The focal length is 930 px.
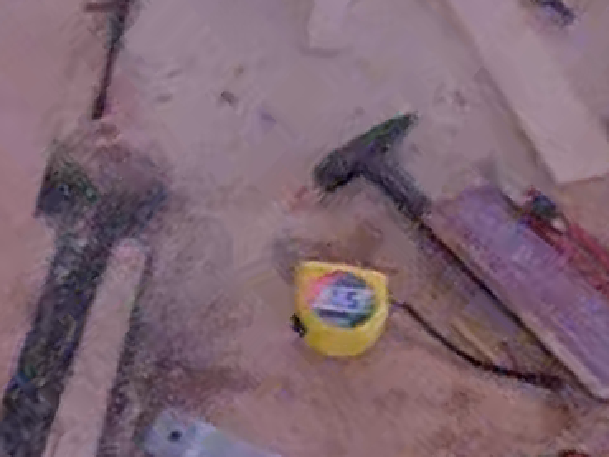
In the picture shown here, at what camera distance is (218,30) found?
82.3cm

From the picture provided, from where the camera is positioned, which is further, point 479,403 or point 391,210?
point 391,210

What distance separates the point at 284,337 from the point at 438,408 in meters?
0.118

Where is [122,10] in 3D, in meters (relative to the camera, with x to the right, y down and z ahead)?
(-0.160, -0.192, 0.813)

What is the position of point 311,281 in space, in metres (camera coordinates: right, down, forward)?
(0.004, 0.038, 0.669)

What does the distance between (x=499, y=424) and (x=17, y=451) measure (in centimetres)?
32.8

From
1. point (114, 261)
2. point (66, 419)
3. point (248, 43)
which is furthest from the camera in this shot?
point (248, 43)

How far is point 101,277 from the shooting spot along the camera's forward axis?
0.683 meters

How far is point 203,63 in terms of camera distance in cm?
80.0

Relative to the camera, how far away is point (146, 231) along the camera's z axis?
27.73 inches

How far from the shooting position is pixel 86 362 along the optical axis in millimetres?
646

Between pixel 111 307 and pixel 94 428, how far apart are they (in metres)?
0.092

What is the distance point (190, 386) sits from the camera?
25.33 inches

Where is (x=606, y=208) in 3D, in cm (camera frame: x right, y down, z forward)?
(23.8, -1.5, 74.7)

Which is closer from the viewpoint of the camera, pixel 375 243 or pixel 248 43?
pixel 375 243

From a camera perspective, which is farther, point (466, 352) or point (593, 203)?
point (593, 203)

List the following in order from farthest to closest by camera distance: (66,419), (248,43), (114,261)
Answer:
1. (248,43)
2. (114,261)
3. (66,419)

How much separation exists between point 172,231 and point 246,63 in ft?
0.600

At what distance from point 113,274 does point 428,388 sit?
244mm

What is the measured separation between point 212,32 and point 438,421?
0.395 m

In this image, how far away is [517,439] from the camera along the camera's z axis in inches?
25.07

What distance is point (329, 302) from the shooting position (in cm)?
65.3

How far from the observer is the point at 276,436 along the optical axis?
633 mm
